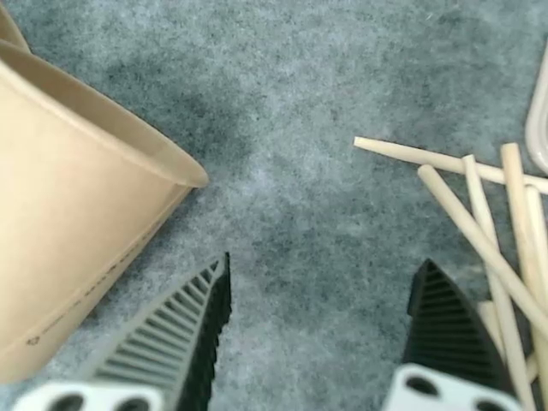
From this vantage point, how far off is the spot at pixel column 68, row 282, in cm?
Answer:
It's roughly 10.0 cm from the lens.
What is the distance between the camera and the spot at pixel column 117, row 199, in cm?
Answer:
Looks like 9.4 cm.
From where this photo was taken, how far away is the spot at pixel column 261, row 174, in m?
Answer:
Estimated at 0.158 m.
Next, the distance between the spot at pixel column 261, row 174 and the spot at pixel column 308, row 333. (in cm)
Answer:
My estimate is 6.4 cm.
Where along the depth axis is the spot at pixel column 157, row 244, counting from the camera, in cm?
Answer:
About 15.6 cm from the camera.
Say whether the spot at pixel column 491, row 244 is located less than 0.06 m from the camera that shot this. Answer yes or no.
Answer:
No
